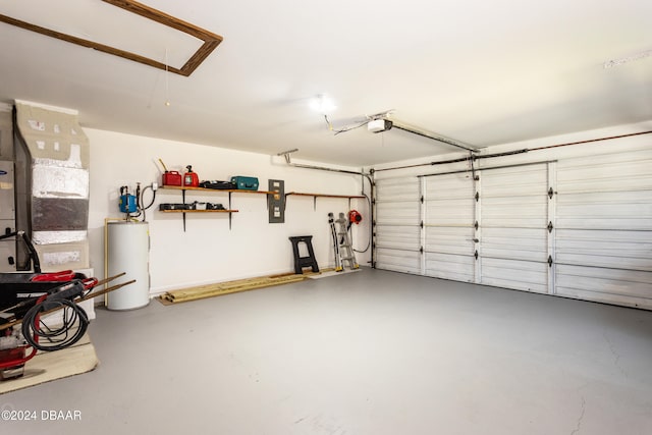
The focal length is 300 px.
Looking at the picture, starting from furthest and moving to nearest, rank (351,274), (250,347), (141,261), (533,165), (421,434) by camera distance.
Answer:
1. (351,274)
2. (533,165)
3. (141,261)
4. (250,347)
5. (421,434)

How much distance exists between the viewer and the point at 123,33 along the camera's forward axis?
6.90 feet

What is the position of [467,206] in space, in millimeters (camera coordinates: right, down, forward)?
(2815, -224, 5992)

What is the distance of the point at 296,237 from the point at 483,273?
382 centimetres

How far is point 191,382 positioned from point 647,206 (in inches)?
238

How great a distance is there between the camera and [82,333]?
1.85 meters

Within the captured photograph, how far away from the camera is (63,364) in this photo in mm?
2600

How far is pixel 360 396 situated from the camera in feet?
7.10

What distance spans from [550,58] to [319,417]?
3.30 m

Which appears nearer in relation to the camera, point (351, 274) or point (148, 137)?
point (148, 137)

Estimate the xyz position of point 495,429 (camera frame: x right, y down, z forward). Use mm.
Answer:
(1035, 1292, 1832)

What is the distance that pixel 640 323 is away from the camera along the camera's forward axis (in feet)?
12.0

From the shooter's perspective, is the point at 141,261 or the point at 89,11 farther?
the point at 141,261

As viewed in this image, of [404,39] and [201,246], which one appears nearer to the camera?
[404,39]

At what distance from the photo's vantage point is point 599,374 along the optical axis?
2.47m

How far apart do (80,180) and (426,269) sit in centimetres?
622

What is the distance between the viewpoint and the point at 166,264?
4.97 metres

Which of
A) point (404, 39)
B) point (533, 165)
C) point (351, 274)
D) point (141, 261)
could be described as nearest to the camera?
point (404, 39)

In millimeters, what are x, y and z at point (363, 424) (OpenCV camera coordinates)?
(232, 1292, 1877)

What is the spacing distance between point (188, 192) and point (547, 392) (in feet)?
17.4

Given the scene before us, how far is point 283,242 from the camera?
6508 mm

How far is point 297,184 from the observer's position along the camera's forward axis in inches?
267

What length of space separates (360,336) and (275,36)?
291 cm
